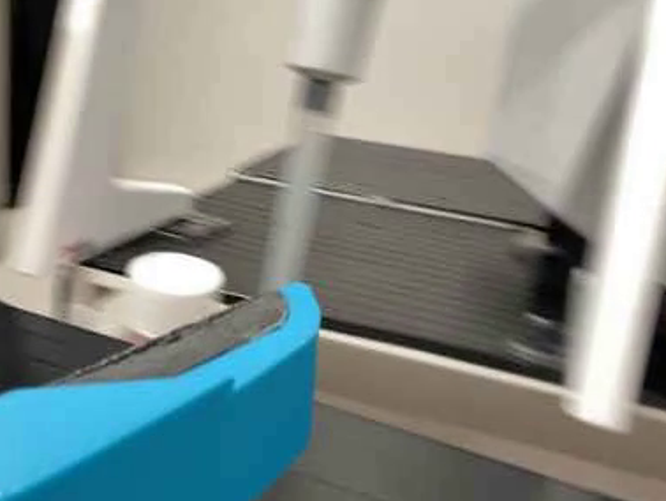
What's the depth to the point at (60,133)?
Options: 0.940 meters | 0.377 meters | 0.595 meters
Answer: 0.377 meters
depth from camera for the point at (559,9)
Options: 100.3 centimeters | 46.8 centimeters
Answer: 46.8 centimeters
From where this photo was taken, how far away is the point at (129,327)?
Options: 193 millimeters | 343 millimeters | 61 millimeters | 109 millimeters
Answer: 343 millimeters
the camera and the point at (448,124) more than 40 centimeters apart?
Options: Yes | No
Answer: Yes
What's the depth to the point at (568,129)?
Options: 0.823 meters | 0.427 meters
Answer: 0.427 meters
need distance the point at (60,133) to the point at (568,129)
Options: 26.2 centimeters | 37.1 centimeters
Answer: 26.2 centimeters
